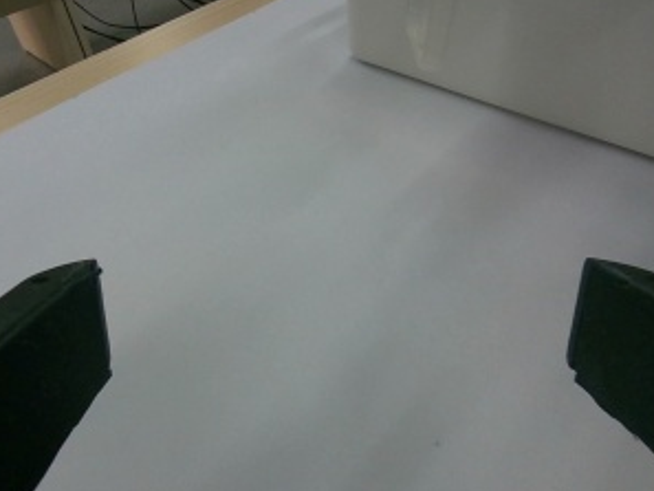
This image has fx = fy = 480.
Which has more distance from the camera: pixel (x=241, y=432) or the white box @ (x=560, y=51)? the white box @ (x=560, y=51)
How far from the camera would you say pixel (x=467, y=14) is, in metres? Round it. approx. 0.31 m
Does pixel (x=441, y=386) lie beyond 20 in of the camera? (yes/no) no
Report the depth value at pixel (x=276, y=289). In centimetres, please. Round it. approx. 24 cm
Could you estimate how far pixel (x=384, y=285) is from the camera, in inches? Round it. approx. 10 in
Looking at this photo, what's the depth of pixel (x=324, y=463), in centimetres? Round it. approx. 19 cm
